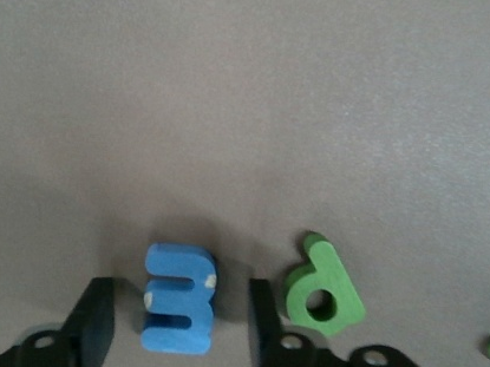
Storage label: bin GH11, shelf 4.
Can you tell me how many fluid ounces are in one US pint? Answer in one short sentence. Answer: One US pint is 16 US fluid ounces.
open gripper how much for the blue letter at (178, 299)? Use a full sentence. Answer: The span of the blue letter at (178, 299) from edge to edge is 0.9 inches.
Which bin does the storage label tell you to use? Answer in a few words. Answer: Bin GH11
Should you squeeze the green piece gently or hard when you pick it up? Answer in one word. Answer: Gently
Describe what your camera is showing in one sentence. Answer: A blue letter-shaped piece and a green letter-shaped piece lie on a plain greyish surface, with black gripper fingers along the bottom edge.
